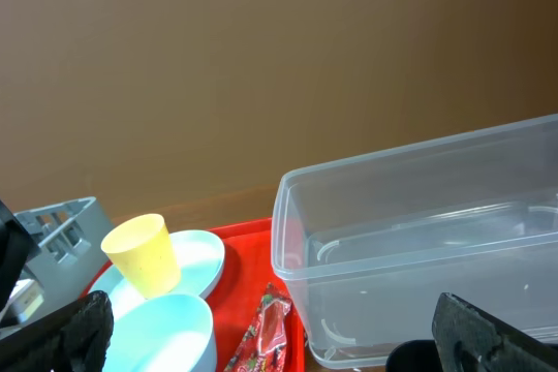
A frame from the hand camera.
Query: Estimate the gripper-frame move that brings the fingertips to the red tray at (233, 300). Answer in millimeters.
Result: 46mm to the left, 202mm down, 216mm forward
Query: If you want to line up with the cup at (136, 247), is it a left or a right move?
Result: left
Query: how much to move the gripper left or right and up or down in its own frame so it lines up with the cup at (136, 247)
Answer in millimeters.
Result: 150mm to the left, 143mm down
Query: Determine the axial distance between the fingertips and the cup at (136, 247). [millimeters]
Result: roughly 231mm
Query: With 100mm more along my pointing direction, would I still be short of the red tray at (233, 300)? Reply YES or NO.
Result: YES
